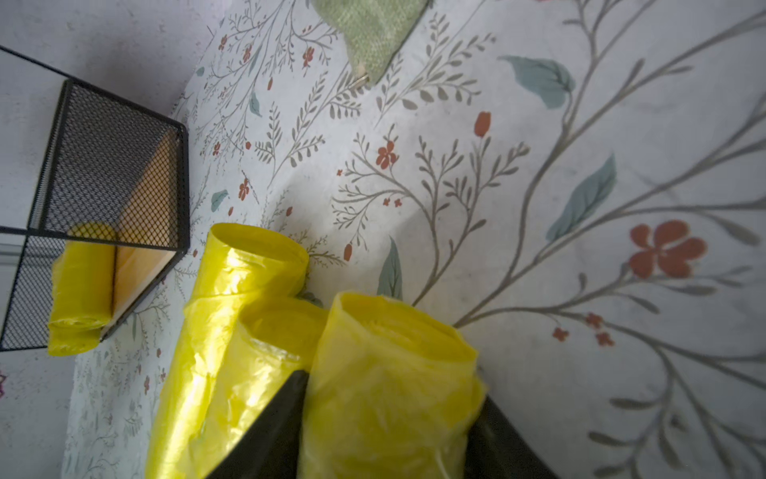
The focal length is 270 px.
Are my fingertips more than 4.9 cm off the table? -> nope
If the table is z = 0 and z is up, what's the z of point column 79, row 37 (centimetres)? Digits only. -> 9.6
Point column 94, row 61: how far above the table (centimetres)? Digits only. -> 7.9
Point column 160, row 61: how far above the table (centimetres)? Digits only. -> 2.2
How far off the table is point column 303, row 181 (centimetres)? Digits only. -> 0.0
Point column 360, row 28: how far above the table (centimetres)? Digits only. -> 2.2
